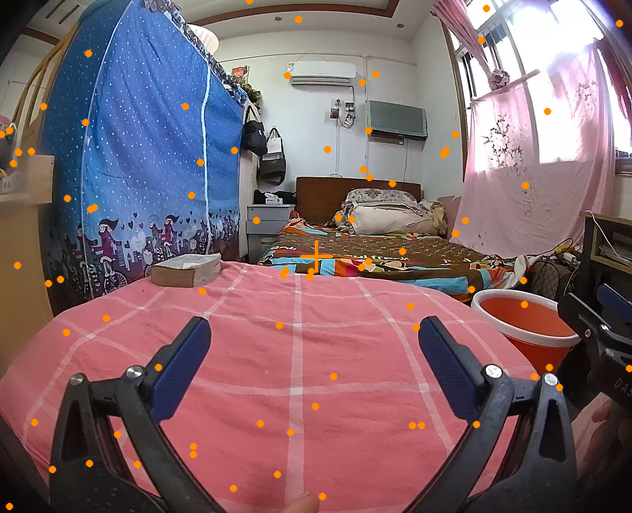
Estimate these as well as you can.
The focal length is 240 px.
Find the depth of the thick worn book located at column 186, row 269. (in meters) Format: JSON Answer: {"estimate_m": 0.34}
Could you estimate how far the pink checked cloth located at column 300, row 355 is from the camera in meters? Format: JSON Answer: {"estimate_m": 0.20}
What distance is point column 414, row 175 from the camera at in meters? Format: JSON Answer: {"estimate_m": 2.57}
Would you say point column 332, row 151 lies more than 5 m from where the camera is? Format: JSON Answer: {"estimate": false}
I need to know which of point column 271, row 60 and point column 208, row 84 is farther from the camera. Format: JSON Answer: {"estimate": "point column 271, row 60"}
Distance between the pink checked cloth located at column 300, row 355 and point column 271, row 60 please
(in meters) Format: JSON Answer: {"estimate_m": 3.37}
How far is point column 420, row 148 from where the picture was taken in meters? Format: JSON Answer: {"estimate_m": 2.50}
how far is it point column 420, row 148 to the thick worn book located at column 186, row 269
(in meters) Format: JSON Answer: {"estimate_m": 2.91}
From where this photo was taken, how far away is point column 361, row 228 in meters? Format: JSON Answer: {"estimate_m": 2.01}
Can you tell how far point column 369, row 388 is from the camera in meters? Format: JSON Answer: {"estimate_m": 0.16}
